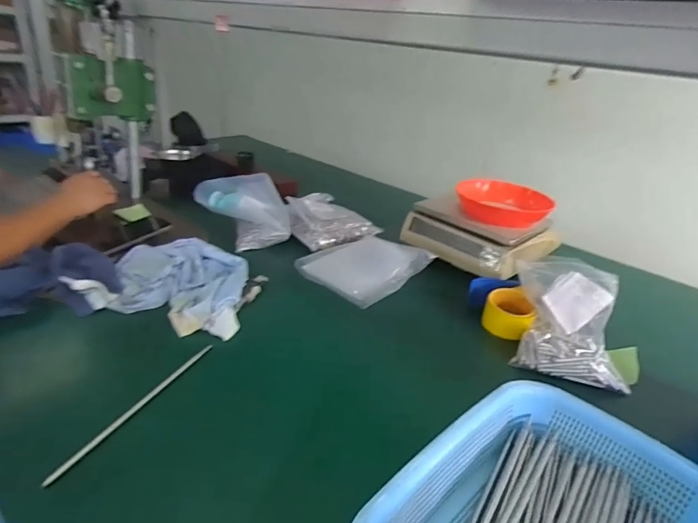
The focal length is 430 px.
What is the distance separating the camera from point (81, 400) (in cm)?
61.5

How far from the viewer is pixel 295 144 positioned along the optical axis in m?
1.926

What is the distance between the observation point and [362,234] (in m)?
1.030

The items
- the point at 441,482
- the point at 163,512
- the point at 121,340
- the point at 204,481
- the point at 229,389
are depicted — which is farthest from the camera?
the point at 121,340

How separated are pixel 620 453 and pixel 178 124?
4.850 ft

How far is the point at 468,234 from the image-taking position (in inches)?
35.50

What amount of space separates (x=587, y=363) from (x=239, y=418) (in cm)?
52.1

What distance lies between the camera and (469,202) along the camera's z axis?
2.971 ft

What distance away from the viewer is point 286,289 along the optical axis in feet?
2.602

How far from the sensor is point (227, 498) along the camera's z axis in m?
0.570

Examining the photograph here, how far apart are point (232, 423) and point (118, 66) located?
28.52 inches

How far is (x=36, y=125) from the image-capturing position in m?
1.053

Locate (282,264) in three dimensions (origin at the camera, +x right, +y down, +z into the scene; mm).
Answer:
(-138, 7, 893)

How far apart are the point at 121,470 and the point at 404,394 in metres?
0.363

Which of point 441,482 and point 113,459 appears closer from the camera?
point 441,482

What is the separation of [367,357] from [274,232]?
0.405 meters

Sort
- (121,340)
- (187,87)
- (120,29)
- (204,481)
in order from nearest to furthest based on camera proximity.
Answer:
(204,481), (121,340), (120,29), (187,87)

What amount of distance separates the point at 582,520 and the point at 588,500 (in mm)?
28

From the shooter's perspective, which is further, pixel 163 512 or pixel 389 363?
pixel 389 363

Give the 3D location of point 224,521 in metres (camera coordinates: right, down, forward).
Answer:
(-0.162, 0.340, 0.563)

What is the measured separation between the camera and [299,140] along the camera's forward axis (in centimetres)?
193.0

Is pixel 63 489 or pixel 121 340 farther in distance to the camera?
pixel 121 340

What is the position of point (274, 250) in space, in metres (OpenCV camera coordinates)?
(-0.164, -0.025, 0.950)
